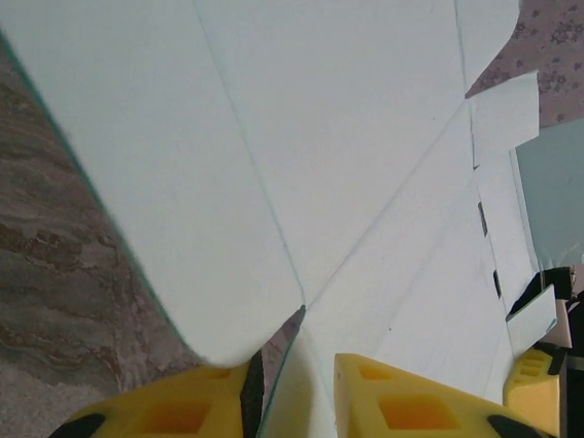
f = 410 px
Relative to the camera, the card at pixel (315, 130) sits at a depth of 10.0 cm.
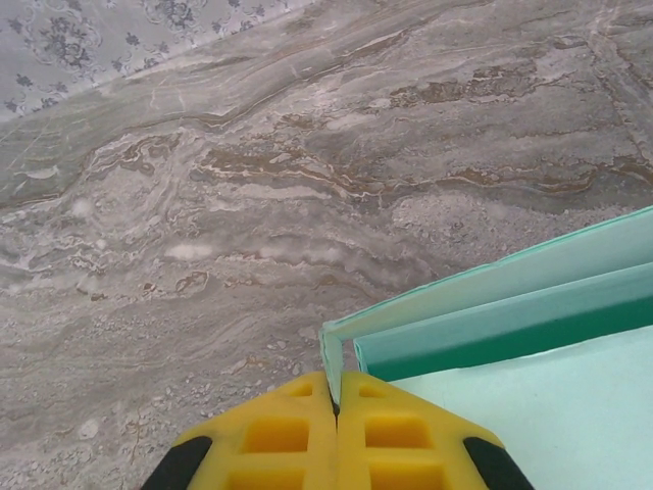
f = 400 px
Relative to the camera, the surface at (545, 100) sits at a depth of 29.6 cm.
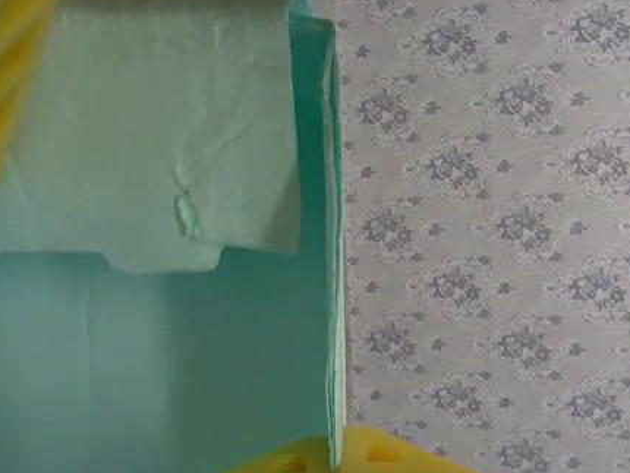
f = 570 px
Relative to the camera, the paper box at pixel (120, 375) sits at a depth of 12.0 cm.
